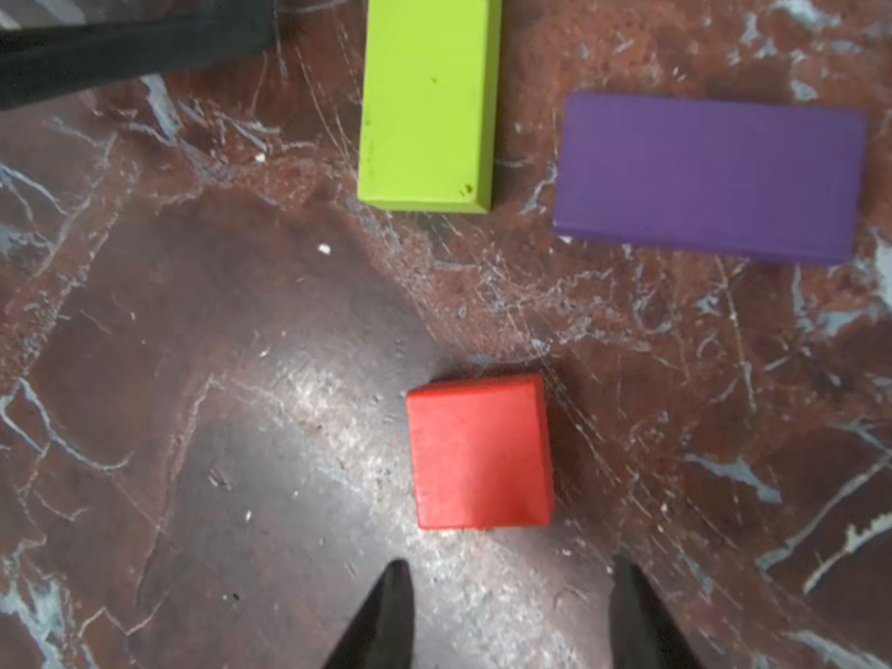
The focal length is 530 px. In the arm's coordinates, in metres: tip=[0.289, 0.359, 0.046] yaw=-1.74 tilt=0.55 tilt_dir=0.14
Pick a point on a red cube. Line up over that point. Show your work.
Red cube: at (480, 452)
Spot straight below the gripper: (528, 533)
Error right in the picture: about -0.011 m
Error up in the picture: about 0.015 m
Picture right, in the arm's axes = (cos(yaw), sin(yaw)) = (cos(-1.74), sin(-1.74)) = (-0.168, -0.986)
Picture up, in the arm's axes = (-sin(yaw), cos(yaw)) = (0.986, -0.168)
Move = error right * picture right + error up * picture up = -0.011 * (-0.168, -0.986) + 0.015 * (0.986, -0.168) = (0.017, 0.008) m
New position = tip + move = (0.289, 0.359) + (0.017, 0.008) = (0.306, 0.367) m
Length of the move = sqrt(0.017^2 + 0.008^2) = 0.019 m
Lined up before the move (within 0.02 m)? 0.019 < 0.02, so yes
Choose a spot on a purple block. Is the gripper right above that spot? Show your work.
Purple block: at (721, 177)
Spot straight below the gripper: (528, 533)
Error right in the picture: about 0.041 m
Error up in the picture: about 0.071 m
Picture right, in the arm's axes = (cos(yaw), sin(yaw)) = (cos(-1.74), sin(-1.74)) = (-0.168, -0.986)
Picture up, in the arm's axes = (-sin(yaw), cos(yaw)) = (0.986, -0.168)
Move = error right * picture right + error up * picture up = 0.041 * (-0.168, -0.986) + 0.071 * (0.986, -0.168) = (0.063, -0.052) m
New position = tip + move = (0.289, 0.359) + (0.063, -0.052) = (0.352, 0.307) m
Length of the move = sqrt(0.063^2 + (-0.052)^2) = 0.082 m
Lined up (within 0.02 m)? 0.082 >= 0.02, so no
